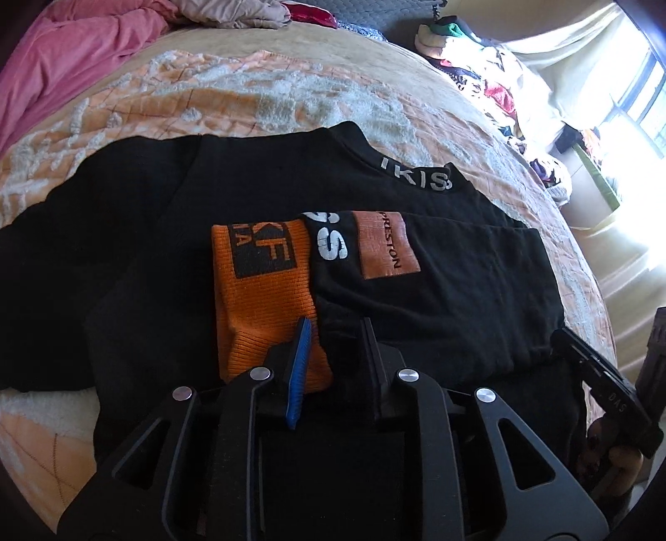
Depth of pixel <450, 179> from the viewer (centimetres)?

24.0

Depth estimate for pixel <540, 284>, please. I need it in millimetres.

212

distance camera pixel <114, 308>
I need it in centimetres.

8.2

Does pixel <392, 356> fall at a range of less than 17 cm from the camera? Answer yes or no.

yes

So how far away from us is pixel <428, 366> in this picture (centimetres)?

12.1

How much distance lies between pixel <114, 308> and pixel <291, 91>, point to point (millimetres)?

302

